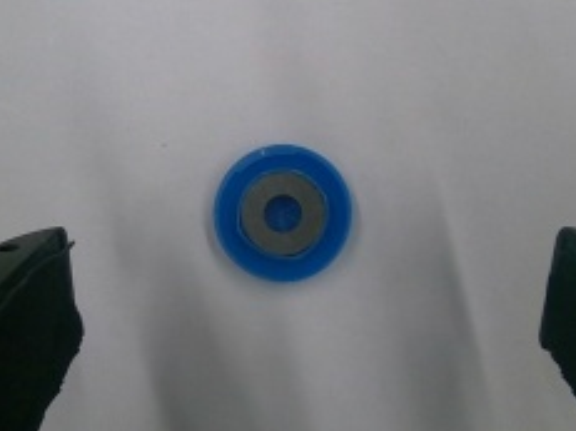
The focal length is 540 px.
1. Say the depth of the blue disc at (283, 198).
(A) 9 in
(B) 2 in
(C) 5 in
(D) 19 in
(C) 5 in
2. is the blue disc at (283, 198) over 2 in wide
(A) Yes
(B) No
(B) No
